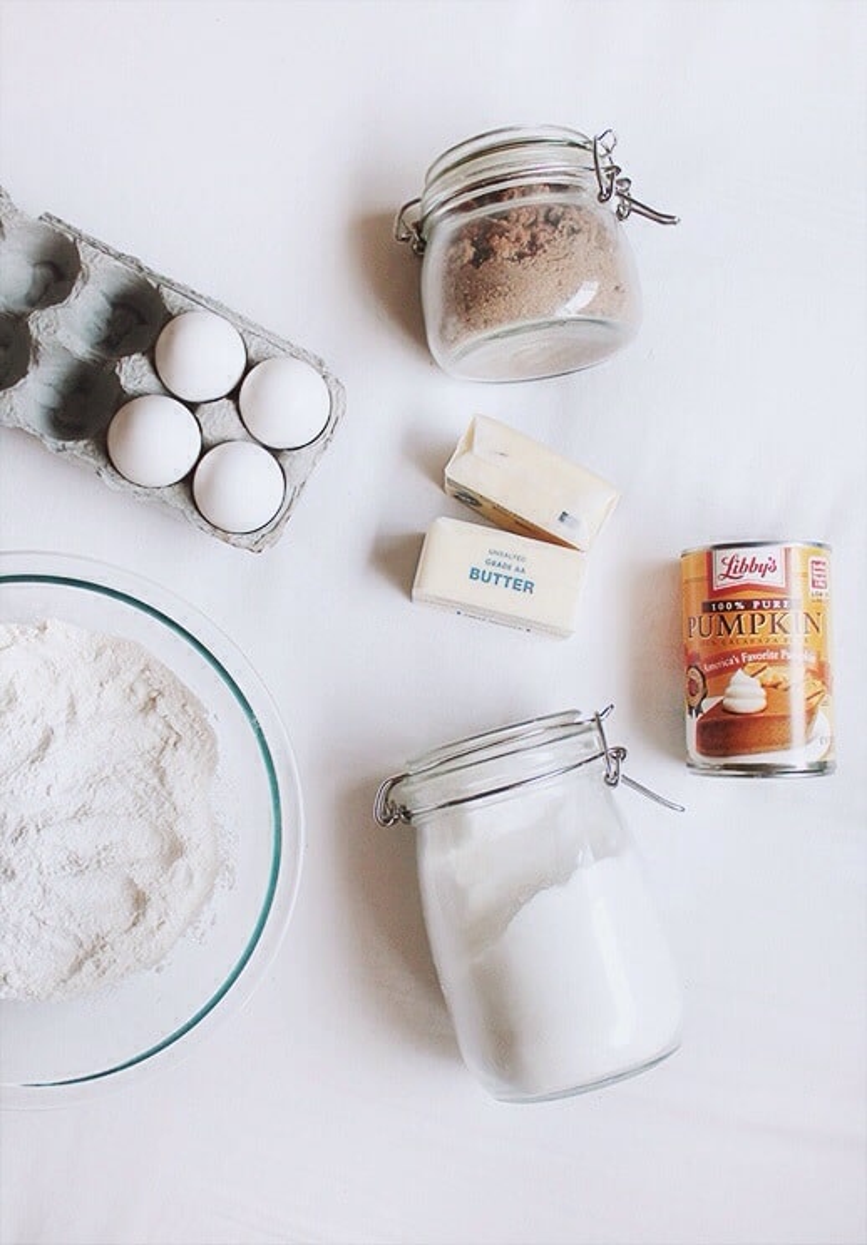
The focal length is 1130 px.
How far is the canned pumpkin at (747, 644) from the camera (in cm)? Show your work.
Edge pixels: (755, 541), (758, 776)
Real span ~ 14.8 cm
Apparent span = sqrt((758 - 755)**2 + (776 - 541)**2) = 235 px
Distance from the camera = focal length * real span / apparent span = 1130 * 14.8 / 235 = 71.2 cm
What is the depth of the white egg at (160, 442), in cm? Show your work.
Edge pixels: (106, 442), (202, 442)
Real span ~ 5.9 cm
Apparent span = 202 - 106 = 96 px
Distance from the camera = focal length * real span / apparent span = 1130 * 5.9 / 96 = 69.4 cm
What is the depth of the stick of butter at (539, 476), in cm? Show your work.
Edge pixels: (454, 448), (600, 530)
Real span ~ 11.0 cm
Apparent span = sqrt((600 - 454)**2 + (530 - 448)**2) = 167 px
Distance from the camera = focal length * real span / apparent span = 1130 * 11.0 / 167 = 74.4 cm
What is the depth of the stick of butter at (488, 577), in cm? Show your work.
Edge pixels: (419, 555), (580, 598)
Real span ~ 11.1 cm
Apparent span = sqrt((580 - 419)**2 + (598 - 555)**2) = 167 px
Distance from the camera = focal length * real span / apparent span = 1130 * 11.1 / 167 = 75.1 cm
